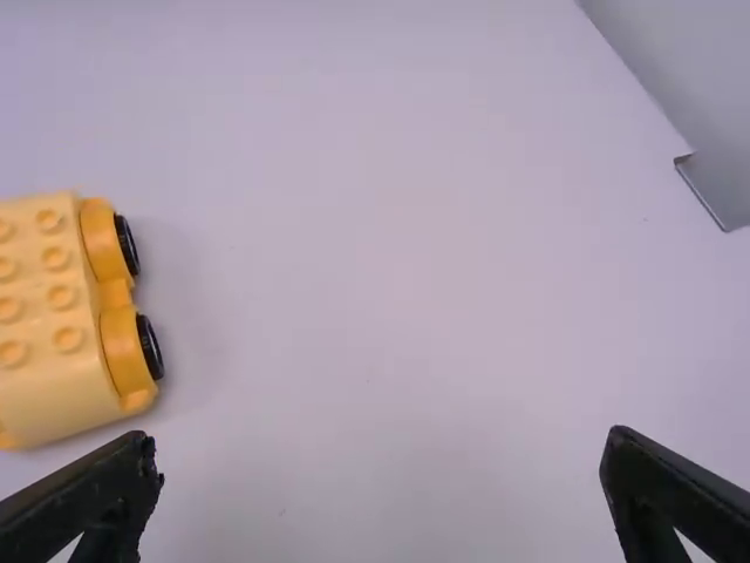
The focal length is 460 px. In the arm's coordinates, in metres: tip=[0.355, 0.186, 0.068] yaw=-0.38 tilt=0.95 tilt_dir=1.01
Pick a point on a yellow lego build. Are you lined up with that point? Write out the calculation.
Yellow lego build: at (82, 368)
Spot straight below the gripper: (318, 489)
Offset right in the image ≈ -0.084 m
Offset up in the image ≈ 0.033 m
Image right, in the arm's axes = (cos(yaw), sin(yaw)) = (cos(-0.38), sin(-0.38)) = (0.929, -0.371)
Image up, in the arm's axes = (-sin(yaw), cos(yaw)) = (0.371, 0.929)
Move = offset right × image right + offset up × image up = -0.084 × (0.929, -0.371) + 0.033 × (0.371, 0.929) = (-0.066, 0.062) m
Goal = tip + move = (0.355, 0.186) + (-0.066, 0.062) = (0.289, 0.248) m
Distance to move = √((-0.066)² + 0.062²) = 0.091 m
Lined up (within 0.02 m)? 0.091 ≥ 0.02, so no
